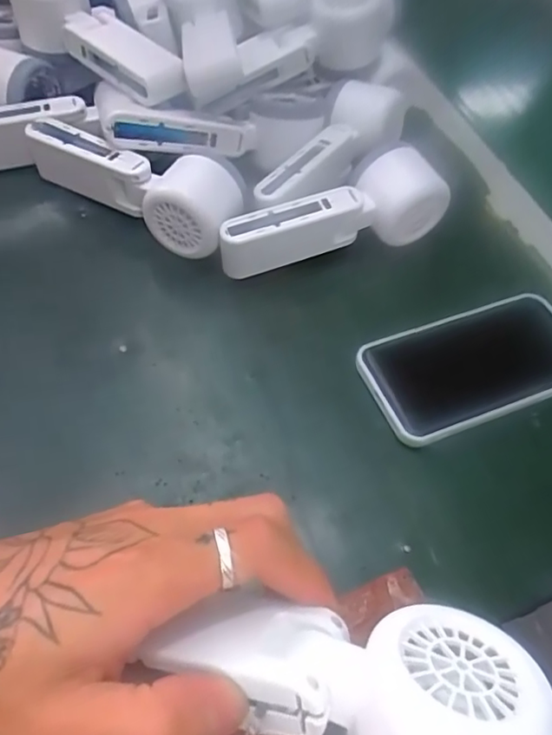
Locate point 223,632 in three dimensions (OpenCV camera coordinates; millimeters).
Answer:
(-19, 95, 198)

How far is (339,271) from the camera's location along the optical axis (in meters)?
0.40

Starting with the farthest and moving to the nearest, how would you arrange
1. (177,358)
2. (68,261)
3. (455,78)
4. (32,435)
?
(455,78) → (68,261) → (177,358) → (32,435)

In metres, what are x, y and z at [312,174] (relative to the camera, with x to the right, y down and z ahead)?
(0.025, -0.136, 0.390)

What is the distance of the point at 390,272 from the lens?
399 mm

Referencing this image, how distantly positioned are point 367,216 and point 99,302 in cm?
19.2

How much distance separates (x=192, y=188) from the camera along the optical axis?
1.148 feet

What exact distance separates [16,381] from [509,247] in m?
0.35

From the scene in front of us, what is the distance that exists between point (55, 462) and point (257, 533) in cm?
15.5

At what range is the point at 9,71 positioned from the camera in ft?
1.37

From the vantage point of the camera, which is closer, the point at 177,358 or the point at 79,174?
the point at 177,358

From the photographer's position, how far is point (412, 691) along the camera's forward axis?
6.42 inches

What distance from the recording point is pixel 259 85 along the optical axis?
0.43 meters

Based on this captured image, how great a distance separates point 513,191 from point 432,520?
11.66 inches

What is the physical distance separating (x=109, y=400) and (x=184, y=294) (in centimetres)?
9.0

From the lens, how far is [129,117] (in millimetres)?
371

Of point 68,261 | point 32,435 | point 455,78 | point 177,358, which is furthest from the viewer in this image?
point 455,78

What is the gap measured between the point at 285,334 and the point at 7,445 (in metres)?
0.18

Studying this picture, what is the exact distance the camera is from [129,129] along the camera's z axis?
37.5cm

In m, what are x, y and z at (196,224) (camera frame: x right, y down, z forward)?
(-0.052, -0.094, 0.360)

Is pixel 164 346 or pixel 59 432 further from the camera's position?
pixel 164 346

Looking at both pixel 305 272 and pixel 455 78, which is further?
pixel 455 78

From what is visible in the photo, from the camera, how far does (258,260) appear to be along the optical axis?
0.38m
